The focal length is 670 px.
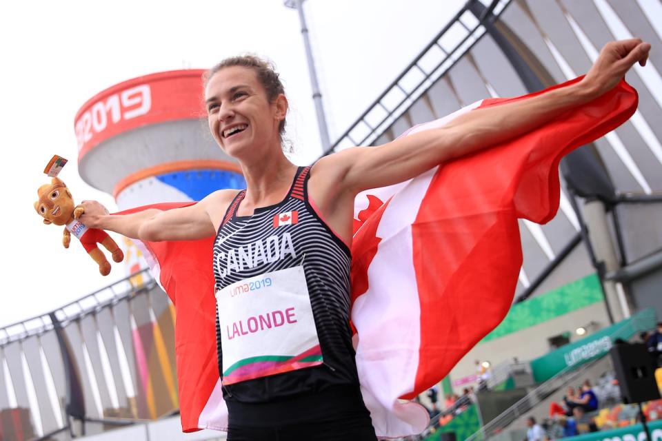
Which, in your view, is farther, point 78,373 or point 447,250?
point 78,373

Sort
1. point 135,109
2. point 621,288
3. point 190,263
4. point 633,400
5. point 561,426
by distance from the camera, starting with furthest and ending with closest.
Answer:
point 135,109 → point 621,288 → point 561,426 → point 633,400 → point 190,263

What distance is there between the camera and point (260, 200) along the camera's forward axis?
7.68 ft

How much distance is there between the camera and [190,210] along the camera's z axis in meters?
2.76

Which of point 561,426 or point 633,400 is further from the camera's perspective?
point 561,426

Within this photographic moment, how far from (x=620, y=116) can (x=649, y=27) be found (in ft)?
38.1

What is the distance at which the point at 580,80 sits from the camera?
80.6 inches

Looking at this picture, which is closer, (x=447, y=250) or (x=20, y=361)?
(x=447, y=250)

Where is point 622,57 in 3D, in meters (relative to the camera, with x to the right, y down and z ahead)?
(0.85, -0.48, 1.96)

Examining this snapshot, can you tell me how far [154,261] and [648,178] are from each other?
13.7 metres

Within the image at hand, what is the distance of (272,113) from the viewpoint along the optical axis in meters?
2.39

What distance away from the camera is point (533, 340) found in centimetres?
1892

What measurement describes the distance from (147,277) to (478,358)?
36.3ft

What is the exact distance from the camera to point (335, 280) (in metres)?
2.15

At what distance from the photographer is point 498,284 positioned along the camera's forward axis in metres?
2.04

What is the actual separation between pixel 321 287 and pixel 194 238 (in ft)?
2.84

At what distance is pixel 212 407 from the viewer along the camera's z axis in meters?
2.60

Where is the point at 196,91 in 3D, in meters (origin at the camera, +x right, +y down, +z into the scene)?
(-4.80, -4.63, 24.09)

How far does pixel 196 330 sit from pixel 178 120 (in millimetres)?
22030

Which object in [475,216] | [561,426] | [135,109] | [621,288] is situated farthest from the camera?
[135,109]

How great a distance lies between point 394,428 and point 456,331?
457 mm

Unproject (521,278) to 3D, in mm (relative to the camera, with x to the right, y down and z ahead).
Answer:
(5434, 1661, 19172)

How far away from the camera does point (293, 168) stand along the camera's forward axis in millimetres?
2414
